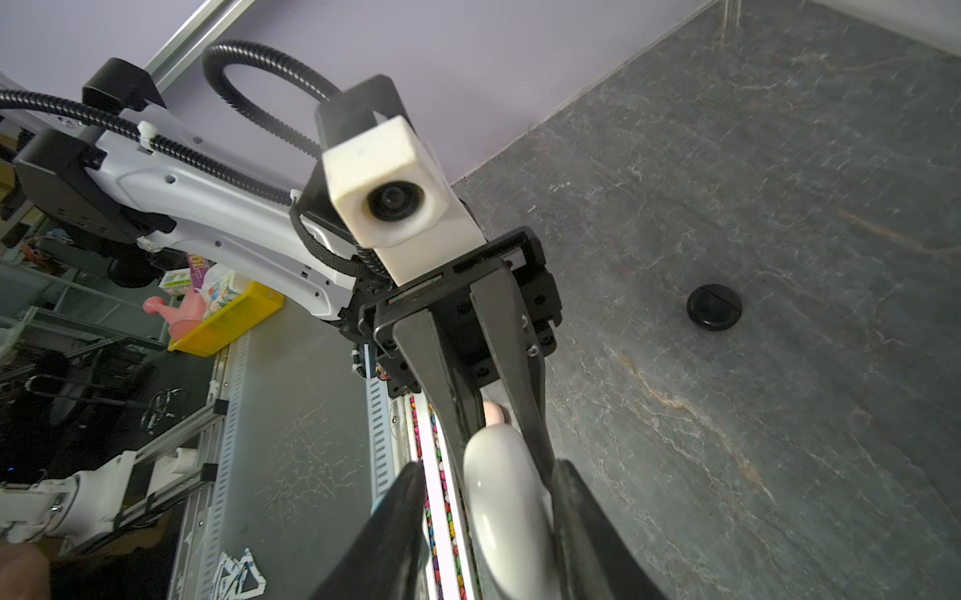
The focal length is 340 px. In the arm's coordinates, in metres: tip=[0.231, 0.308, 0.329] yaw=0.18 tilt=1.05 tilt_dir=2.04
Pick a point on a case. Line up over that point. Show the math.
Case: at (504, 494)
Going straight down, the gripper lands at: (491, 481)
Gap right in the picture ≈ 0.004 m
Gap up in the picture ≈ -0.003 m
Picture right, in the arm's axes = (cos(yaw), sin(yaw)) = (cos(0.18), sin(0.18)) = (0.984, 0.179)
Picture up, in the arm's axes = (-sin(yaw), cos(yaw)) = (-0.179, 0.984)
Move = gap right × picture right + gap up × picture up = 0.004 × (0.984, 0.179) + (-0.003) × (-0.179, 0.984) = (0.004, -0.002) m
New position = tip + move = (0.231, 0.308) + (0.004, -0.002) = (0.235, 0.306) m
Distance to move = √(0.004² + (-0.002)²) = 0.004 m
Lined up already (within 0.02 m)? 0.004 < 0.02, so yes
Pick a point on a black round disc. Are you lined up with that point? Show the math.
Black round disc: at (713, 306)
Going straight down, the gripper lands at: (491, 481)
Gap right in the picture ≈ 0.126 m
Gap up in the picture ≈ 0.155 m
Picture right, in the arm's axes = (cos(yaw), sin(yaw)) = (cos(0.18), sin(0.18)) = (0.984, 0.179)
Picture up, in the arm's axes = (-sin(yaw), cos(yaw)) = (-0.179, 0.984)
Move = gap right × picture right + gap up × picture up = 0.126 × (0.984, 0.179) + 0.155 × (-0.179, 0.984) = (0.096, 0.175) m
New position = tip + move = (0.231, 0.308) + (0.096, 0.175) = (0.327, 0.483) m
Distance to move = √(0.096² + 0.175²) = 0.200 m
Lined up (within 0.02 m)? 0.200 ≥ 0.02, so no
